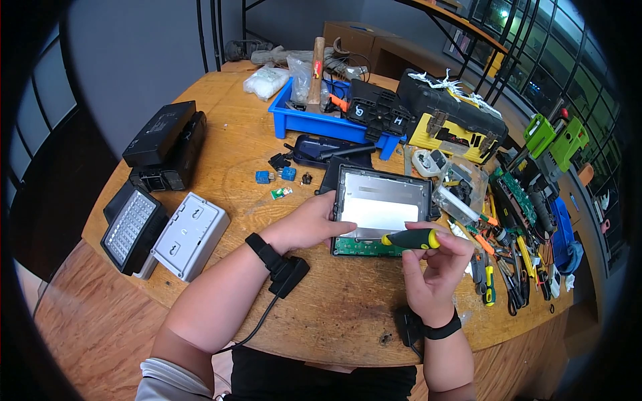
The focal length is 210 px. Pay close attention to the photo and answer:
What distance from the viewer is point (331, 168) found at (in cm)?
40.3

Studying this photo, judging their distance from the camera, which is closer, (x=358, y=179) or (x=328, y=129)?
(x=358, y=179)

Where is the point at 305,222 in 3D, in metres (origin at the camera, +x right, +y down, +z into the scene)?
(-0.020, 0.041, 0.288)

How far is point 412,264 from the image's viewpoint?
0.20 meters

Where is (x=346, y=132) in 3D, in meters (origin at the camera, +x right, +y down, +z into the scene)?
(0.059, -0.136, 0.440)

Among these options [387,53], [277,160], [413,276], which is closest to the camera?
[413,276]

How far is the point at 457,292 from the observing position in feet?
1.01

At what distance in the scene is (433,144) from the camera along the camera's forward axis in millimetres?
500

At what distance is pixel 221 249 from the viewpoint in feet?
1.04

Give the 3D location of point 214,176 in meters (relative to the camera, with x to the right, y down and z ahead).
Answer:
(-0.223, -0.037, 0.394)

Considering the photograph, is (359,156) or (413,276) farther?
(359,156)

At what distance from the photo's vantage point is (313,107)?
0.43 meters

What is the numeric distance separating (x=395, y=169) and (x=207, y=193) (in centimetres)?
41.9

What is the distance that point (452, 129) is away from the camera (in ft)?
1.45

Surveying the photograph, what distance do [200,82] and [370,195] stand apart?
2.429 feet

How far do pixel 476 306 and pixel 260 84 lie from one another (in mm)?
814

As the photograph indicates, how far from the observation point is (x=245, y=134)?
0.47 m

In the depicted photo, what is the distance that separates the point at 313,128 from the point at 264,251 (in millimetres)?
304

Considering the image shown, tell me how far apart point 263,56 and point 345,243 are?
0.91 metres

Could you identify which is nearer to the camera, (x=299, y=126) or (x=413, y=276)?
(x=413, y=276)

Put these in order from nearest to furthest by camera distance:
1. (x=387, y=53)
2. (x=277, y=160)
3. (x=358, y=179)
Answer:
1. (x=358, y=179)
2. (x=277, y=160)
3. (x=387, y=53)

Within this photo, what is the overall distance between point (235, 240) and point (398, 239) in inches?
10.30

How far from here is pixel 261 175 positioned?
0.38 meters
